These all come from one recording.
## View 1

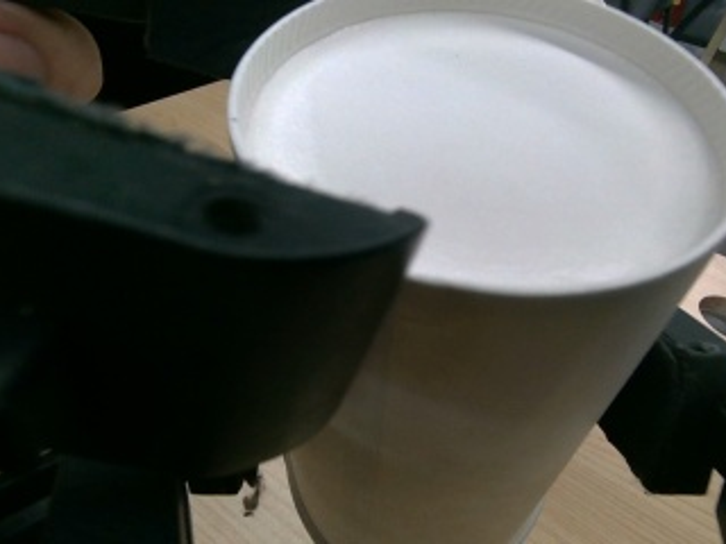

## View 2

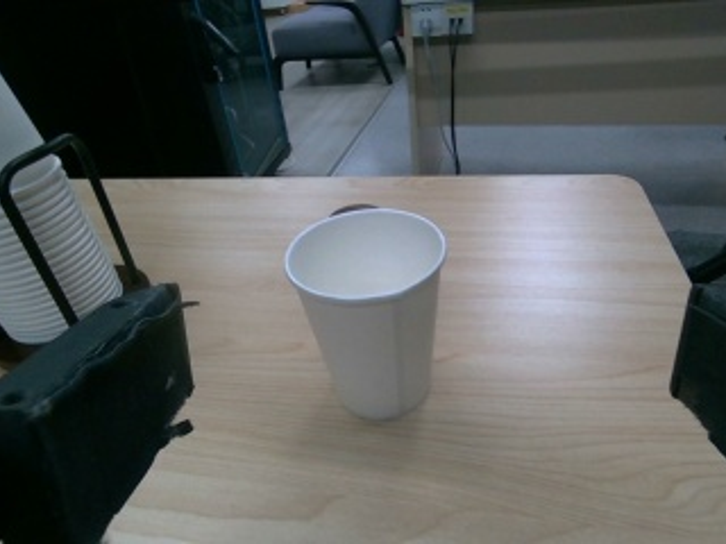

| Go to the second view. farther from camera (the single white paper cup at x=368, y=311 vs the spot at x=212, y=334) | spot at x=212, y=334 |
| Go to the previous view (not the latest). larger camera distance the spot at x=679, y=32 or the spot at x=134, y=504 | spot at x=679, y=32 |
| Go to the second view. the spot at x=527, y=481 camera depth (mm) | 221 |
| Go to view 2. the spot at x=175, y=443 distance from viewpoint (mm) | 264 |
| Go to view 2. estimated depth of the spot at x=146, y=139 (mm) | 1416 |
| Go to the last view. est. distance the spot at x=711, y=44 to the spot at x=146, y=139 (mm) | 1547 |
